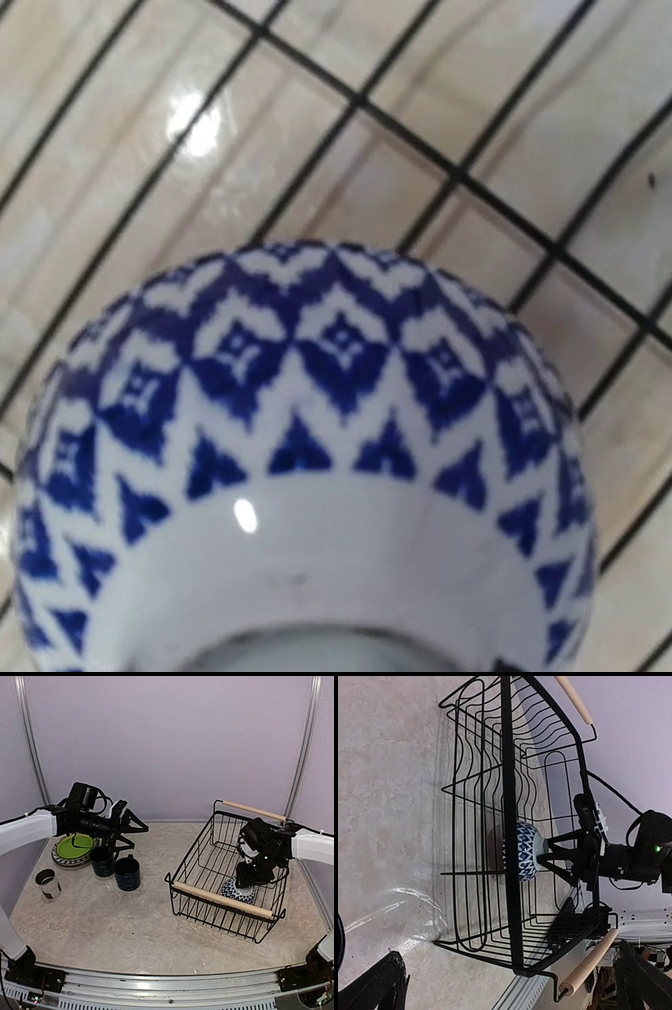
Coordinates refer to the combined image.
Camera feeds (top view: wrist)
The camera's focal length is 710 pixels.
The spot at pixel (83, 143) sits 17 centimetres from the camera.
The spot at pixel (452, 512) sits 9 centimetres from the camera.
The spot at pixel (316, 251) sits 10 centimetres from the camera.
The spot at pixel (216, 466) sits 9 centimetres from the camera.
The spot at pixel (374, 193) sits 17 centimetres from the camera.
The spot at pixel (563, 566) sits 10 centimetres from the camera.
